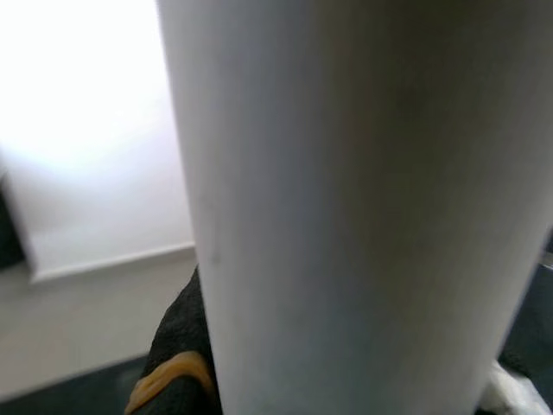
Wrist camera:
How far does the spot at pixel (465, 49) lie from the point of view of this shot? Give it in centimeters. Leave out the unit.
3.7

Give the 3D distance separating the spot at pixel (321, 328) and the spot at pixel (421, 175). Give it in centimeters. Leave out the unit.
2.7

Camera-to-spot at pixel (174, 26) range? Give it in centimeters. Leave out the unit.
5.1

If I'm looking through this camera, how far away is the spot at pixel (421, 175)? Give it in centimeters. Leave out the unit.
4.1

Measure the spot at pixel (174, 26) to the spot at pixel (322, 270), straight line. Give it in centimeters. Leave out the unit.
4.1

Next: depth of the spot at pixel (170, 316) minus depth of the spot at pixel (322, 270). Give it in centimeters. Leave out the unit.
2.2

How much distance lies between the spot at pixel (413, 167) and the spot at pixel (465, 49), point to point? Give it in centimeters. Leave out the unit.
1.3

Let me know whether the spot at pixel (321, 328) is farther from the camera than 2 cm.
Yes

